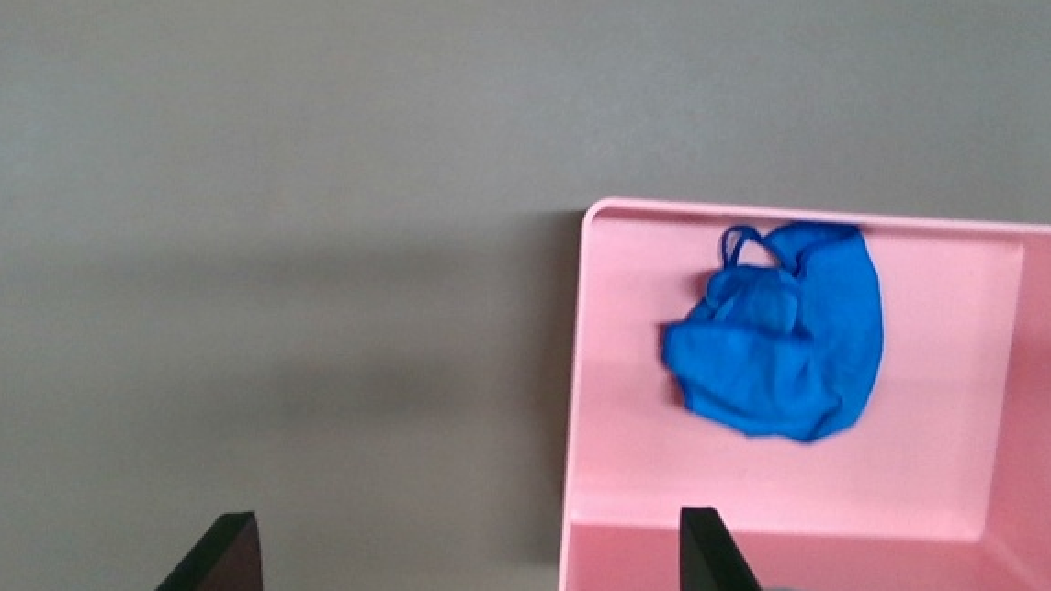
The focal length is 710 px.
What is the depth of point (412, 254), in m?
0.478
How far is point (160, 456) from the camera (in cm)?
49.5
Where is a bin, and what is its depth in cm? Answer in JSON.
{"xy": [956, 557], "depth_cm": 48.7}
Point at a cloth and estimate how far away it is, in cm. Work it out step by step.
Position in the image: (781, 336)
Opposite edges: (664, 332), (882, 332)
Span in pixels = 882 - 664 = 218 px
True span ≈ 14.5 cm
Depth = focal length * true span / span in pixels = 710 * 14.5 / 218 = 47.2 cm
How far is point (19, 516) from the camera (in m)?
0.500
